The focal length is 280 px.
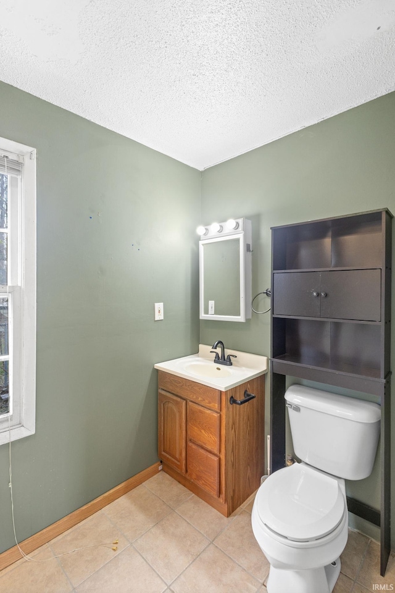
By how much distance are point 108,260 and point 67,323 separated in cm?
46

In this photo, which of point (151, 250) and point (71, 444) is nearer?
point (71, 444)

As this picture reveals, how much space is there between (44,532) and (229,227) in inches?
83.8

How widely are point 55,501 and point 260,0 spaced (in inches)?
97.9

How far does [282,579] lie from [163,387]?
3.86ft

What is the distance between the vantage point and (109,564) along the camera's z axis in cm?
139

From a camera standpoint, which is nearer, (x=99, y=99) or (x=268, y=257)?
(x=99, y=99)

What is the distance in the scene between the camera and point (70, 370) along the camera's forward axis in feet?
5.33

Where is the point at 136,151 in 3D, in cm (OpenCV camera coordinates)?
(-42, -101, 194)

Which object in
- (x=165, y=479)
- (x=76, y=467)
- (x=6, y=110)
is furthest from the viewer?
(x=165, y=479)

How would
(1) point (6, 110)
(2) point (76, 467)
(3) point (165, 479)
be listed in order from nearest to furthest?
(1) point (6, 110)
(2) point (76, 467)
(3) point (165, 479)

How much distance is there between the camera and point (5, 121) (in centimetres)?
139

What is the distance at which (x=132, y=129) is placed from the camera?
181cm

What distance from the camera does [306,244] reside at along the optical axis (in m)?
1.77

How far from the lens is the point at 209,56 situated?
4.09ft

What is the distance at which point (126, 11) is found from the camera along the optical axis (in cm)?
105

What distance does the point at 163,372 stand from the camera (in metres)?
2.04

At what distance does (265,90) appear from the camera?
1.47 meters

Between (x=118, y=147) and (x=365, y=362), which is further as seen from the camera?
(x=118, y=147)

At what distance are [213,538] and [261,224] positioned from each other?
6.33 feet

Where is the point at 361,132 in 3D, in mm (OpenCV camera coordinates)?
(911, -911, 1560)

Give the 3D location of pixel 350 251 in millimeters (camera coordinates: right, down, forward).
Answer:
(869, -254, 1590)

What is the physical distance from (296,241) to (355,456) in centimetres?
124
